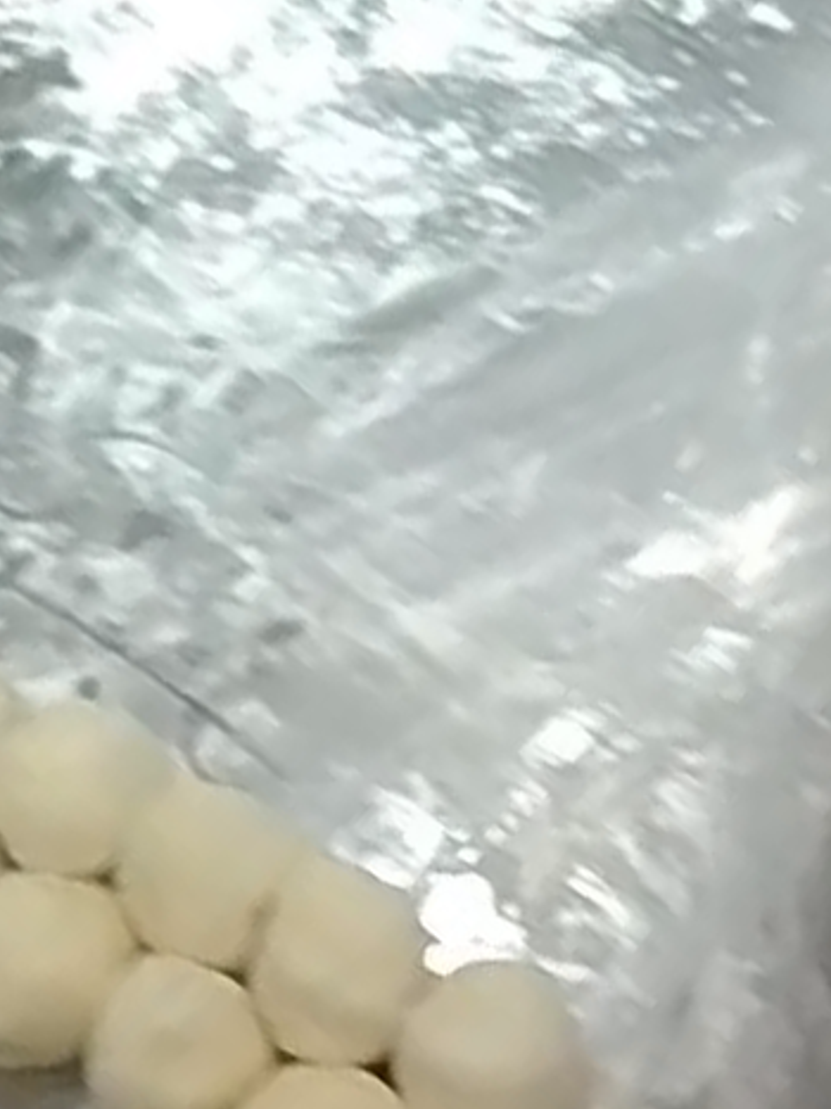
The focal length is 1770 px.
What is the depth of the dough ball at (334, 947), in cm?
42.2
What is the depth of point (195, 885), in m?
0.423
